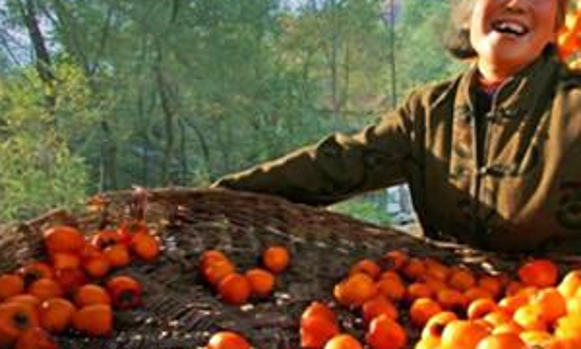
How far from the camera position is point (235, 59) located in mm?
4116

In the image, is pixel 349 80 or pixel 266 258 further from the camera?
pixel 349 80

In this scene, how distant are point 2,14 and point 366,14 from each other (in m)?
2.31

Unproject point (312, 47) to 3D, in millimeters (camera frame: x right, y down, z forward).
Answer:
(160, -843, 4476)

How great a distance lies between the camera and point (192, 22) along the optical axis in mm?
4070

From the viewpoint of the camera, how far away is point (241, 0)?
424 cm

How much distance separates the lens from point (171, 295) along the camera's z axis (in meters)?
1.31

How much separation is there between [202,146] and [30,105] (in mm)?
968

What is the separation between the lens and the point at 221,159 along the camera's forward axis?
4075mm

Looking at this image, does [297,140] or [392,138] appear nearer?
[392,138]

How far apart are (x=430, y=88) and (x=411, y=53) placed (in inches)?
155

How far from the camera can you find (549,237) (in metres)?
1.39

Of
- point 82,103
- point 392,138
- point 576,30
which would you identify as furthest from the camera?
point 82,103

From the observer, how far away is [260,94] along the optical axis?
4.19 m

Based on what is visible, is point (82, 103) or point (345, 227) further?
point (82, 103)

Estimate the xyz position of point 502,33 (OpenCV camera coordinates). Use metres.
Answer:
(0.48, -0.32, 1.47)

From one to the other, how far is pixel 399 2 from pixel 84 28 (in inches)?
103

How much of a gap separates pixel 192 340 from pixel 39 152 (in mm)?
2621

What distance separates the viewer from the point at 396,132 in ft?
5.52

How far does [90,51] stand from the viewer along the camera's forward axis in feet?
12.6

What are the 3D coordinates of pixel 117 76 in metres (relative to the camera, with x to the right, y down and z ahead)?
(-0.95, -0.54, 3.83)

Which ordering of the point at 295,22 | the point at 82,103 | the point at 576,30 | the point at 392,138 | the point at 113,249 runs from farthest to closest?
the point at 295,22
the point at 82,103
the point at 576,30
the point at 392,138
the point at 113,249

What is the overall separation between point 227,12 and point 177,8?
0.31m
